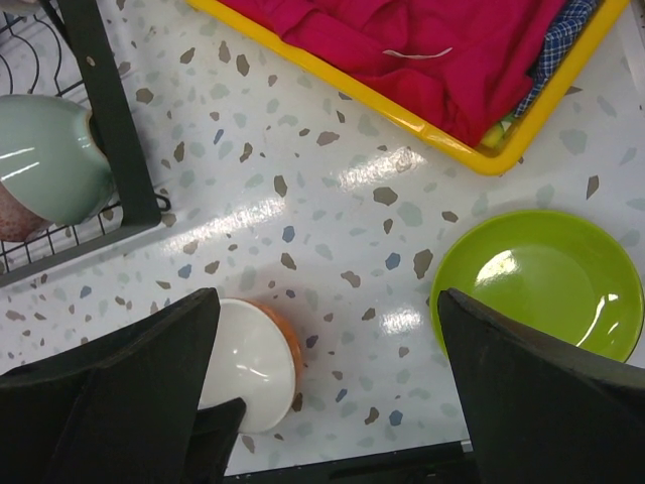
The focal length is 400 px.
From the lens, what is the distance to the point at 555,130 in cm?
30.9

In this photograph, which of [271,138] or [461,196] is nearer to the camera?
[461,196]

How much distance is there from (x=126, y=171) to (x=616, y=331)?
1.385 feet

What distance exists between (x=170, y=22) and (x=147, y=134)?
111 millimetres

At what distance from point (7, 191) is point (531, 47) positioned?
1.374 ft

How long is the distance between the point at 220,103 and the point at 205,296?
0.299m

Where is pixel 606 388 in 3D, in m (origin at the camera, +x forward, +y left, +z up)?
(0.059, -0.042, -0.021)

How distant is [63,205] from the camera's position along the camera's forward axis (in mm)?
333

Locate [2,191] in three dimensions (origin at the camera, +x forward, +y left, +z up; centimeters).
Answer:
(32.9, 27.6, 4.8)

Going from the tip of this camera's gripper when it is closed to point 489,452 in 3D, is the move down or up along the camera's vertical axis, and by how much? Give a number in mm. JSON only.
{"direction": "down", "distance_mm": 35}

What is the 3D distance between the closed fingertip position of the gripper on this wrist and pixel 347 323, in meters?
0.226

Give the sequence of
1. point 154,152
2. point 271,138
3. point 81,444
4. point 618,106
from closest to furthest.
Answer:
point 81,444 < point 618,106 < point 271,138 < point 154,152

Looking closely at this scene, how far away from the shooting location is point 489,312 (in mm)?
115

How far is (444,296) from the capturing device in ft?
0.473

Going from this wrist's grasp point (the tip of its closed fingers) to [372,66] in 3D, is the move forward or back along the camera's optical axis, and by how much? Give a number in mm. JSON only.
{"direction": "forward", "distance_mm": 138}

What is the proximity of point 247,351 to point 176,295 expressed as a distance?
104 millimetres

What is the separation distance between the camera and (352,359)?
1.215 feet

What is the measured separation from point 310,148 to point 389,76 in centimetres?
10.2

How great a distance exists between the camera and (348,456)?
0.380 meters

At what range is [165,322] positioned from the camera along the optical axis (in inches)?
4.16

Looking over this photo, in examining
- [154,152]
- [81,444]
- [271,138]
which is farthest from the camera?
[154,152]

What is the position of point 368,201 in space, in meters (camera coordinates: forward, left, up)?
(0.353, -0.034, 0.042)

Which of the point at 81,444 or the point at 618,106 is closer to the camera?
the point at 81,444

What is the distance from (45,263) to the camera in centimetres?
39.1

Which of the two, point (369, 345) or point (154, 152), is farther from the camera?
point (154, 152)

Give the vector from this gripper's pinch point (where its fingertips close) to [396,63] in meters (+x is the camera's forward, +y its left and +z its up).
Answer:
(0.137, -0.049, 0.152)

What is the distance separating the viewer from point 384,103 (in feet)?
0.918
